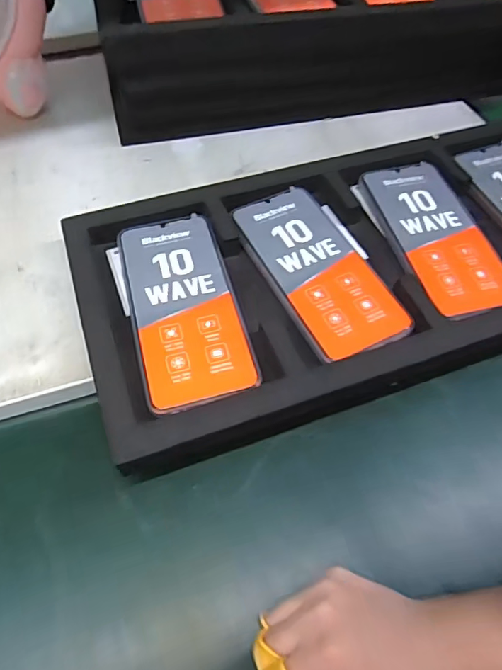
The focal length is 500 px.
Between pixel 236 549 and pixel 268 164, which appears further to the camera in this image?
pixel 268 164

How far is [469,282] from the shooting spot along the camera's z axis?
394 millimetres

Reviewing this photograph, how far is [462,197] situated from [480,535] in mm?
286

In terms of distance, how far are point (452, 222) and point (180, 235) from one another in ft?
0.779

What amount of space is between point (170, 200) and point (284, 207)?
101 millimetres

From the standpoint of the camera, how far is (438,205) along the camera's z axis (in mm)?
438

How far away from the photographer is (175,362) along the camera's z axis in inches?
13.77

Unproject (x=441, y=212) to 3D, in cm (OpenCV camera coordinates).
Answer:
(16.9, -11.2, 43.6)

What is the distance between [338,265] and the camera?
1.318ft

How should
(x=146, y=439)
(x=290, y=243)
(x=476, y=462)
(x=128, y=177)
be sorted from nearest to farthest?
1. (x=146, y=439)
2. (x=476, y=462)
3. (x=290, y=243)
4. (x=128, y=177)

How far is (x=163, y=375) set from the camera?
34.5cm

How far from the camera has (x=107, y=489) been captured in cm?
33.7

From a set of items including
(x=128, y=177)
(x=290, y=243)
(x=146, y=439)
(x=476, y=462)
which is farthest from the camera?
(x=128, y=177)

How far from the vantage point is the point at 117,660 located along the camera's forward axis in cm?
29.5

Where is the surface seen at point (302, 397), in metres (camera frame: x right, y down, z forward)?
(0.035, 0.041, 0.343)

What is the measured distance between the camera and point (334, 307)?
0.379 m

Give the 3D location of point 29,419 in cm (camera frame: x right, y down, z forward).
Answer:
(-15.7, 5.8, 35.2)

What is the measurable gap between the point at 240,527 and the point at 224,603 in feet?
0.144

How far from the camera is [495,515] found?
1.124 feet

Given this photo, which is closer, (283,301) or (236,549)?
(236,549)

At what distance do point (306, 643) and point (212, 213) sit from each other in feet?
1.021

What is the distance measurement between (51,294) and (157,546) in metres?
0.211
